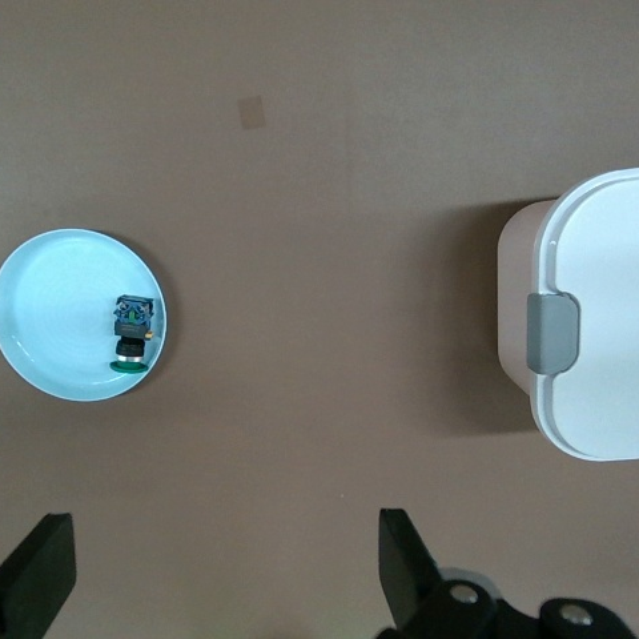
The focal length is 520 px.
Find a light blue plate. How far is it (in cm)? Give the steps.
Position in the image: (59, 286)
Edge pixels: (78, 229), (78, 400)
Apparent size = 400 − 229 = 171 px
Real size ≈ 18.2 cm
Depth = focal length × real size ÷ apparent size = 520 × 18.2 ÷ 171 = 55.3 cm
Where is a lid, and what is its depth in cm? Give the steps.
Position in the image: (606, 345)
Edge pixels: (606, 175), (606, 458)
Apparent size = 458 − 175 = 283 px
Real size ≈ 22.6 cm
Depth = focal length × real size ÷ apparent size = 520 × 22.6 ÷ 283 = 41.5 cm
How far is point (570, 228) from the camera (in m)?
0.382
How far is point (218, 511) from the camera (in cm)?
60.4
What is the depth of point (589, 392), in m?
0.408
